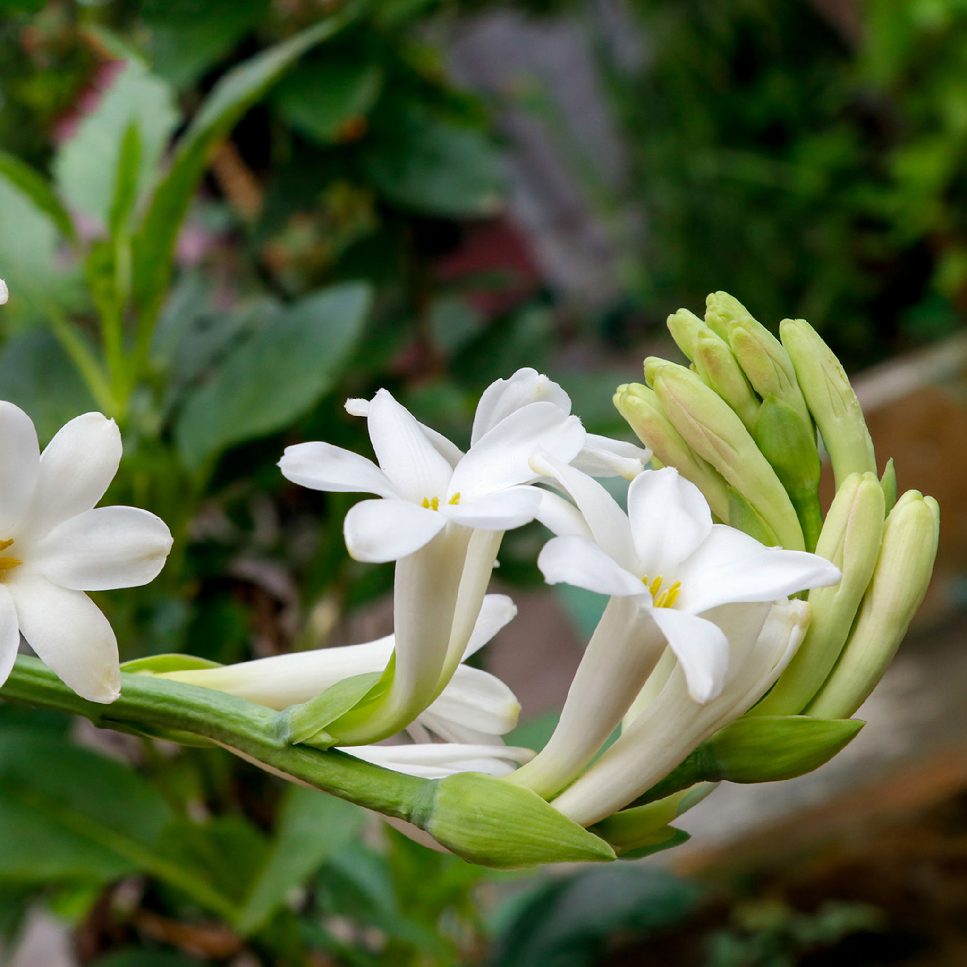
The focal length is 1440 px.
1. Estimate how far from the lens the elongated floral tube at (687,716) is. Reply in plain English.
The distance from the camera to the elongated floral tube at (687,716) is 17.6 centimetres.
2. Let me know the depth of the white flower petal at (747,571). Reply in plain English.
The distance from the camera to the white flower petal at (747,571) is 16.8 centimetres.
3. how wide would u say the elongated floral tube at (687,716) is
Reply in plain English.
The elongated floral tube at (687,716) is roughly 0.8 centimetres across.
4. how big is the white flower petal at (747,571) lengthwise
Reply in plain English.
The estimate for the length of the white flower petal at (747,571) is 1.8 centimetres.
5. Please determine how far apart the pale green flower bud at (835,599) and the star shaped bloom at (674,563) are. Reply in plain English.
The Euclidean distance from the pale green flower bud at (835,599) to the star shaped bloom at (674,563) measures 2.5 centimetres.
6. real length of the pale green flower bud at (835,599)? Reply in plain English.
Based on the photo, the length of the pale green flower bud at (835,599) is estimated at 3.3 centimetres.
